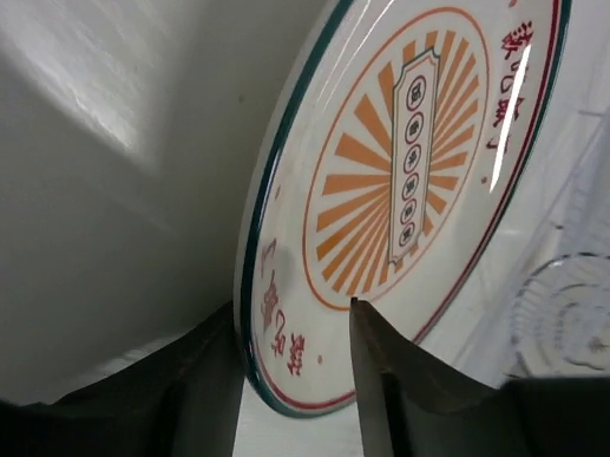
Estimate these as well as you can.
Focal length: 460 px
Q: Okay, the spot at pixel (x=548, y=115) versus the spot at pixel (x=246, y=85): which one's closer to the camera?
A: the spot at pixel (x=246, y=85)
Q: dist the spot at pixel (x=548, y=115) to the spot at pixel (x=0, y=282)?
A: 33.8cm
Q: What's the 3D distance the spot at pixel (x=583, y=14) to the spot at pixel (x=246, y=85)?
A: 27.1cm
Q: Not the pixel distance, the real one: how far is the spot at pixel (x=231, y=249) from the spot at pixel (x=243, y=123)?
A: 3.6cm
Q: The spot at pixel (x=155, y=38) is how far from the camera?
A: 9.0cm
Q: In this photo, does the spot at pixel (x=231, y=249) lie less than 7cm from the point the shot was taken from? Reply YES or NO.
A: NO
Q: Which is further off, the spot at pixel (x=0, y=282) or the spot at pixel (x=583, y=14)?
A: the spot at pixel (x=583, y=14)
